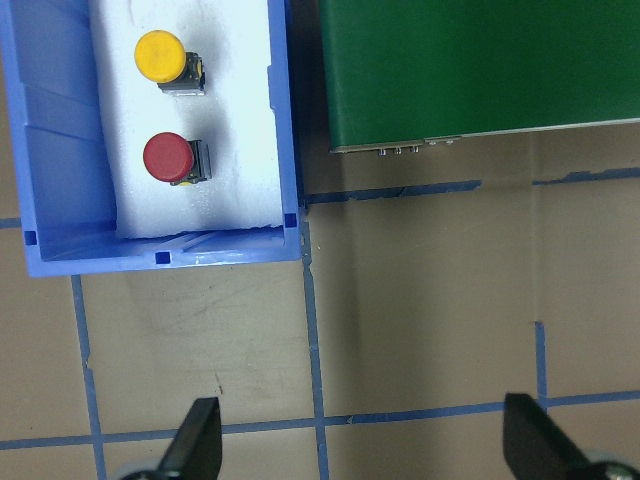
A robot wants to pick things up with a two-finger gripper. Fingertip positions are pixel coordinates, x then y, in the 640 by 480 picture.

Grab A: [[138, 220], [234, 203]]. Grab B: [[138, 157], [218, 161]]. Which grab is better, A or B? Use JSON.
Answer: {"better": "B", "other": "misses"}

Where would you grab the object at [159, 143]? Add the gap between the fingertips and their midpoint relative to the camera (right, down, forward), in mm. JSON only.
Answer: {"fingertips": [[171, 195], [185, 123]], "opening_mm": 61, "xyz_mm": [-121, -69, 390]}

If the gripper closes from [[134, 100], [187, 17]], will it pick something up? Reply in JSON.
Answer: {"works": true}

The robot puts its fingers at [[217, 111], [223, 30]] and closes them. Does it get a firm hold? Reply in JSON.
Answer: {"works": false, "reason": "misses"}

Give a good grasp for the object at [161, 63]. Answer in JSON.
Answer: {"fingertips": [[148, 95], [194, 36]]}

